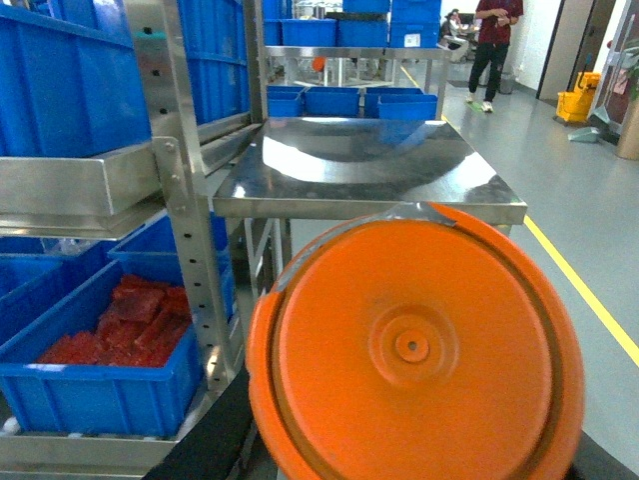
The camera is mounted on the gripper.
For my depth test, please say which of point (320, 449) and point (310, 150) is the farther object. Point (310, 150)
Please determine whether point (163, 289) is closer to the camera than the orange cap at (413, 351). No
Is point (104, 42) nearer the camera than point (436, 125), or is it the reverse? Point (104, 42)
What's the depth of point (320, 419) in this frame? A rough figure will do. 0.06 m
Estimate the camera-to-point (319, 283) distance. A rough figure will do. 0.07 m
